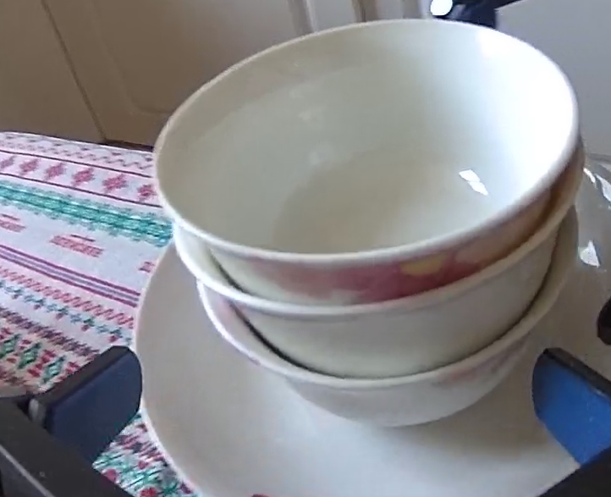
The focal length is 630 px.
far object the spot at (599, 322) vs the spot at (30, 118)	spot at (30, 118)
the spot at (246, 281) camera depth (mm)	135
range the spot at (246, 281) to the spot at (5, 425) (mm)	61
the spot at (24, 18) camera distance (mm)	1015
